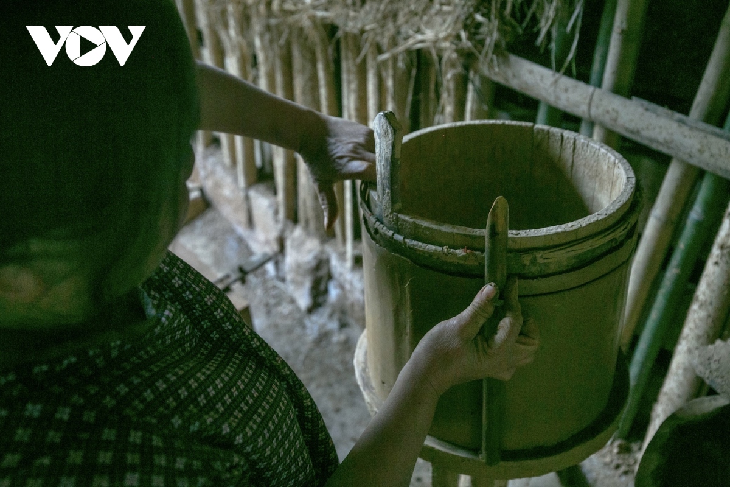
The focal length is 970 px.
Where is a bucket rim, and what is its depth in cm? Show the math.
Pixel: (516, 236)
Endpoints: (378, 218), (634, 192)
Size in the image = sqrt((634 - 378)^2 + (218 - 192)^2) = 257 px
True size: about 27.7 cm
Distance = focal length * true size / size in the image = 970 * 27.7 / 257 = 104.5 cm
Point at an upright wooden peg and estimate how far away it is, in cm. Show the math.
Pixel: (490, 328)
Endpoints: (490, 464), (499, 196)
Size in the image = sqrt((499 - 490)^2 + (464 - 196)^2) = 268 px
True size: about 28.6 cm
Distance = focal length * true size / size in the image = 970 * 28.6 / 268 = 103.5 cm
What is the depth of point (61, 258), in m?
0.82
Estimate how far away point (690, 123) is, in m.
1.43
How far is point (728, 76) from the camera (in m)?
1.39
